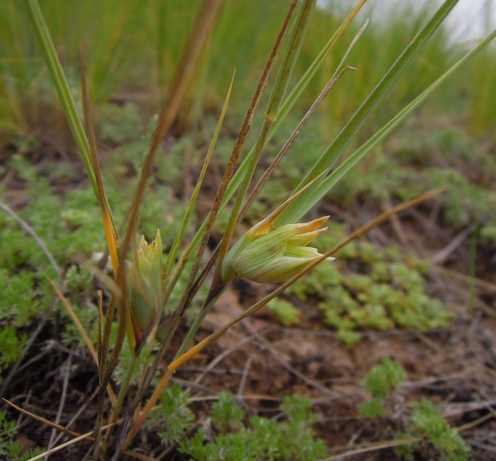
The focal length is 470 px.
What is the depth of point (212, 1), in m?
0.067
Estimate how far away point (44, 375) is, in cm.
14.3
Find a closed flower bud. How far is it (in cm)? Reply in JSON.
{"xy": [145, 288], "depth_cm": 9.9}
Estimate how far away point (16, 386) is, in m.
0.137
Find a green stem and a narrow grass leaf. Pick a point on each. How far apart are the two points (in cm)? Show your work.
Green stem: at (198, 324), depth ≈ 11.0 cm
Narrow grass leaf: at (197, 189), depth ≈ 10.3 cm
Offset in the image plane ≈ 3.1 cm
Depth offset = 11.0 - 10.3 = 0.7 cm
Straight-line distance = sqrt(offset in the image plane^2 + depth offset^2) = sqrt(3.1^2 + 0.7^2) = 3.2 cm
